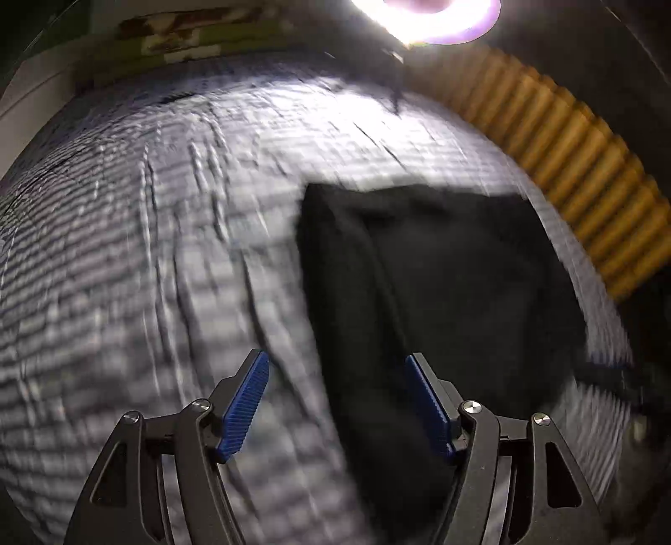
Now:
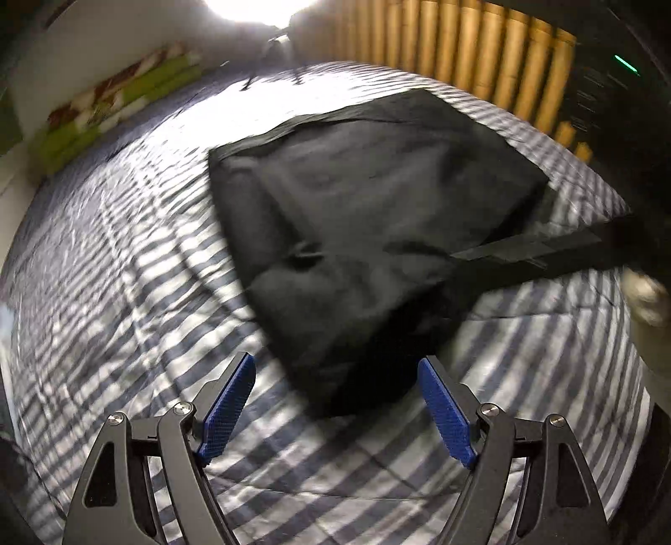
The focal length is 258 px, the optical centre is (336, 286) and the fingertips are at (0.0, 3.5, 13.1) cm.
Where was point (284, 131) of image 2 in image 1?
[402, 203]
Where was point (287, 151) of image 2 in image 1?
[402, 236]
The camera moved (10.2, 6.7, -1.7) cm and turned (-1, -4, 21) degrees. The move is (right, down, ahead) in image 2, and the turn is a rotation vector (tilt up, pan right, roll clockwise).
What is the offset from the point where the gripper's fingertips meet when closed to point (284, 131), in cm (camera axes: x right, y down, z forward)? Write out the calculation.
In image 1: (402, 203)
Lens distortion: too large to triangulate
Depth ≈ 24.7 cm
Right of the camera ≈ -5.8 cm
Down from the camera ≈ -17.3 cm
From the fingertips = (right, down, depth) - fingertips = (-5.8, -17.3, 24.7) - (0.0, 3.5, 13.1) = (-5.8, -20.8, 11.6) cm
Is that point where the fingertips would close? no
